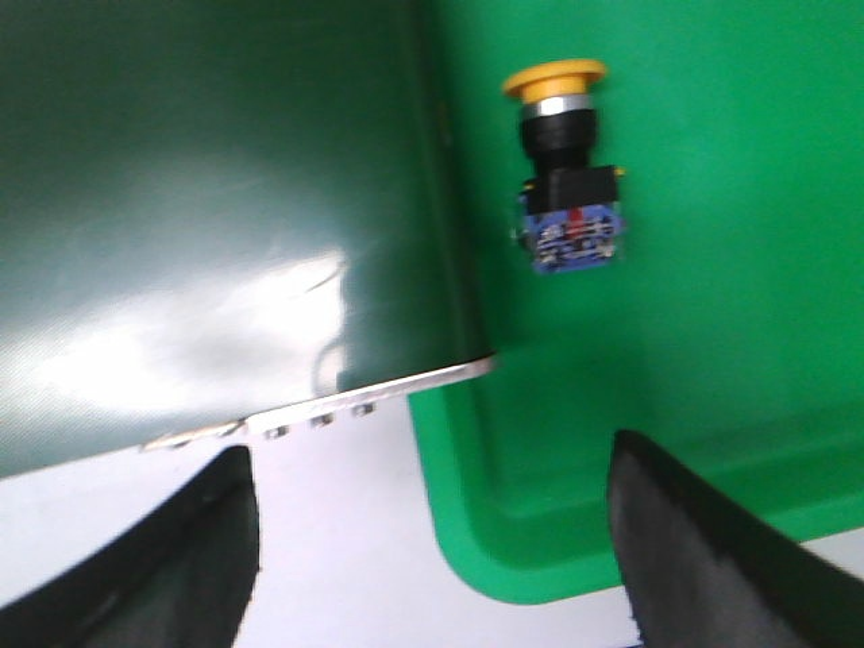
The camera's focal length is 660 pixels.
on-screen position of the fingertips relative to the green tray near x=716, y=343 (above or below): below
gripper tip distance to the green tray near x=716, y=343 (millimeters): 197
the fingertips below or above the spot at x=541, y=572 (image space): above
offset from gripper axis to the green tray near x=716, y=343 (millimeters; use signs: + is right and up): 114, -39
